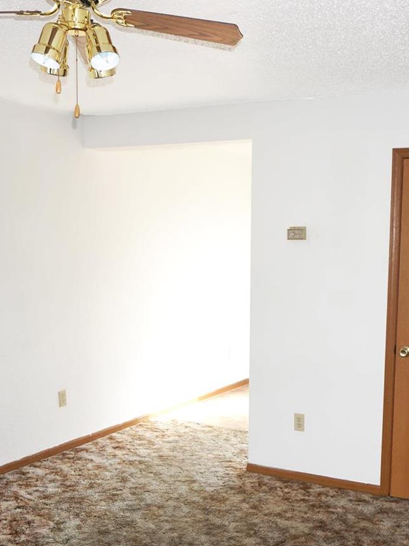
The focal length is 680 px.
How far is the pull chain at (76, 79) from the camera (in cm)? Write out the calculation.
Edges: (76, 43), (75, 119)
Real size ~ 23.4 cm
Apparent size = sqrt((76 - 75)**2 + (119 - 43)**2) = 76 px
Distance = focal length * real size / apparent size = 680 * 23.4 / 76 = 209.4 cm
